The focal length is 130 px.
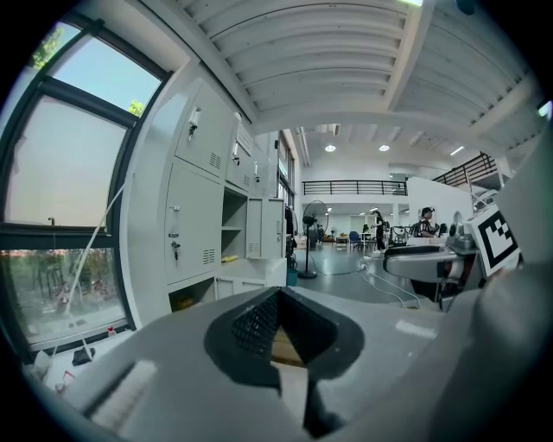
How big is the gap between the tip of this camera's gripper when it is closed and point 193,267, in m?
0.50

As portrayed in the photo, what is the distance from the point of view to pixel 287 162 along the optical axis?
5.08 m

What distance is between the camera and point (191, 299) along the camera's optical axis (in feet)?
1.95

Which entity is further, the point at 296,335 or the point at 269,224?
the point at 269,224

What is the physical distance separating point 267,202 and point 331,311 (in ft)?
2.76

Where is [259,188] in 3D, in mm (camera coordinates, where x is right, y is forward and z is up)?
(-145, 1033, 276)

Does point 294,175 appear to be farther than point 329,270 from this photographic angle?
Yes

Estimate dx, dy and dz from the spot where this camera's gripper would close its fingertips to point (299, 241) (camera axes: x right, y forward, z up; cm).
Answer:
(70.6, 407.6, -56.0)

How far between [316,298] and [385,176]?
286.07 inches

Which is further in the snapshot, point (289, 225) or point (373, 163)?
point (373, 163)

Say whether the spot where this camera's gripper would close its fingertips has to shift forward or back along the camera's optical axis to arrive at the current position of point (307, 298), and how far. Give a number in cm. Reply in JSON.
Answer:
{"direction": "back", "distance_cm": 2.7}

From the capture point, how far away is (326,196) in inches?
216.98

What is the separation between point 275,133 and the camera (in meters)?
2.67

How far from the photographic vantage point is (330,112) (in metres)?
1.29

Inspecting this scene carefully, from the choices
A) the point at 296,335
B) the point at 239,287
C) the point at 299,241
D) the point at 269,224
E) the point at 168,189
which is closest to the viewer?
the point at 296,335

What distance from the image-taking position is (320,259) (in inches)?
134.36

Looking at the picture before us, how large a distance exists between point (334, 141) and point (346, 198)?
2680mm

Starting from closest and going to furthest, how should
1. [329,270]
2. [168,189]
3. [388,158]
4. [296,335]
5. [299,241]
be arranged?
[296,335], [168,189], [329,270], [299,241], [388,158]

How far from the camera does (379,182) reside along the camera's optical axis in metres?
5.03

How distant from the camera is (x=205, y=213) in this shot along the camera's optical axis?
51.7 cm

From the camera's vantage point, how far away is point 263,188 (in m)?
1.11

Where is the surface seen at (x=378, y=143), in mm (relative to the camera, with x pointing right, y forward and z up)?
(4771, 4715, 3757)

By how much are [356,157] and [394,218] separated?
336.5 cm

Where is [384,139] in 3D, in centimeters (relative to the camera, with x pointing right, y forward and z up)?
(468.9, 419.5, 367.4)

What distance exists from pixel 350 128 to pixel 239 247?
19.606 ft

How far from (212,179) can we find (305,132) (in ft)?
17.99

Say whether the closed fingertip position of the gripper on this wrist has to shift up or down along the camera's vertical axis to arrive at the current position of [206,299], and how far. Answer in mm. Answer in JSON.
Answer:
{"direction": "down", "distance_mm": 366}
